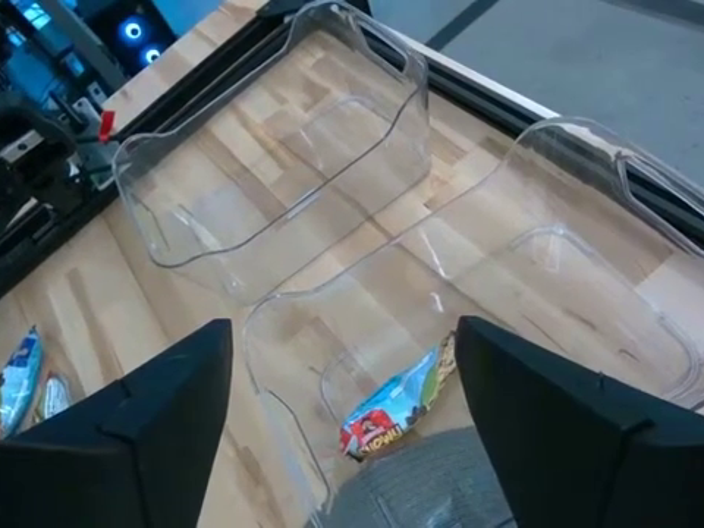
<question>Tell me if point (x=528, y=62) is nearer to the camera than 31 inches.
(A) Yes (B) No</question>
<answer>(B) No</answer>
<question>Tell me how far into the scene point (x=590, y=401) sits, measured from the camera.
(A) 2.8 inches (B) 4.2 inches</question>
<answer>(A) 2.8 inches</answer>
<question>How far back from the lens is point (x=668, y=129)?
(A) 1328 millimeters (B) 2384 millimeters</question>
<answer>(A) 1328 millimeters</answer>
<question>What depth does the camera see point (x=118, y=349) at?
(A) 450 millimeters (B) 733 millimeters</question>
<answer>(A) 450 millimeters</answer>
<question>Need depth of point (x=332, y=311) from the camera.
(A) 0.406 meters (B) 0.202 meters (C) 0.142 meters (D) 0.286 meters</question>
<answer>(A) 0.406 meters</answer>
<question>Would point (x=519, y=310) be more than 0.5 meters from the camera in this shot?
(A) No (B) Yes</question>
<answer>(A) No</answer>
